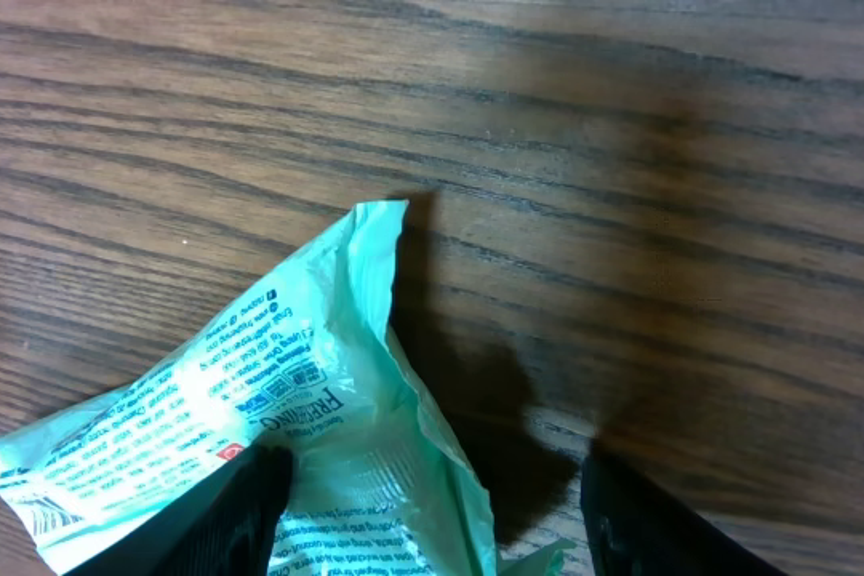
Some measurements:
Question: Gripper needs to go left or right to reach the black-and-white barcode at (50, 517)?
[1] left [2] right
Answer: 1

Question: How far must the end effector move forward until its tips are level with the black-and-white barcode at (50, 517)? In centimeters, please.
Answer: 1.1cm.

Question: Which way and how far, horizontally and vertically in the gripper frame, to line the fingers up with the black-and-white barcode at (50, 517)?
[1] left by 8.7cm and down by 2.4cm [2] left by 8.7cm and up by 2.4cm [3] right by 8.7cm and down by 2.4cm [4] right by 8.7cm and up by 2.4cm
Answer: 1

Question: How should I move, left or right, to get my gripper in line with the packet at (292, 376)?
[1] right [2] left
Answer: 2

